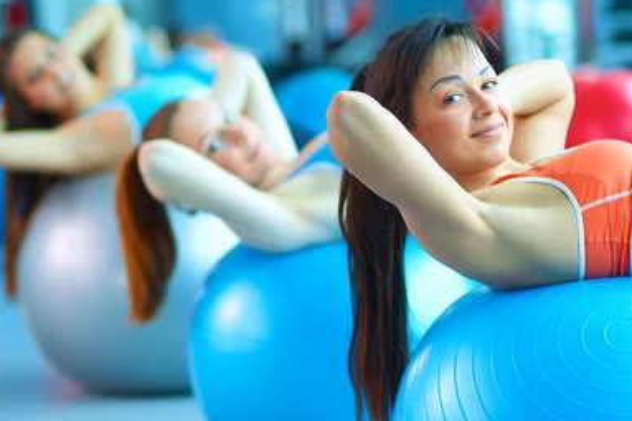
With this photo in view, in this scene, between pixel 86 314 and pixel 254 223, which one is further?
pixel 86 314

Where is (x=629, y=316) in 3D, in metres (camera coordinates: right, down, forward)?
(0.45, 0.15, 2.15)

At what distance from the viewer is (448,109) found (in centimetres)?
242

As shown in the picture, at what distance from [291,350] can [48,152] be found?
1482mm

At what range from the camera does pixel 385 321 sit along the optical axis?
8.31 ft

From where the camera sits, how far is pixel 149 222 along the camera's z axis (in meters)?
3.73

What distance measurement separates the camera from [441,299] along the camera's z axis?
10.2 feet

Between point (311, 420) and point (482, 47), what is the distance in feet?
3.49

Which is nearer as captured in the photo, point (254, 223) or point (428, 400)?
point (428, 400)

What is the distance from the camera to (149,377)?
4.42m

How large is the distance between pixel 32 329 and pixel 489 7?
450 cm

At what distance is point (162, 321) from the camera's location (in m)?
4.27

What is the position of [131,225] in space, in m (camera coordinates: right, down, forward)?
(-0.45, 0.04, 3.71)

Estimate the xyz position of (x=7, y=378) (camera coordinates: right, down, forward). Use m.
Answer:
(-0.99, 0.54, 4.93)

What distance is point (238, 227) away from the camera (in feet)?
10.9

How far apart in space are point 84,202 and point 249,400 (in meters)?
1.33

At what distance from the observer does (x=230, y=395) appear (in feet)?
11.0

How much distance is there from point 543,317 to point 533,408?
0.46 feet

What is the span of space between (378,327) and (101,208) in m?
2.01

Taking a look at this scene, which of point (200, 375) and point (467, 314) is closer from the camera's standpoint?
point (467, 314)

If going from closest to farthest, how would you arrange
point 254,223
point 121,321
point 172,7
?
1. point 254,223
2. point 121,321
3. point 172,7

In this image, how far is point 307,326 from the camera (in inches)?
127

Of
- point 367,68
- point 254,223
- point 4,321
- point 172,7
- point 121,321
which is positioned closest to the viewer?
point 367,68
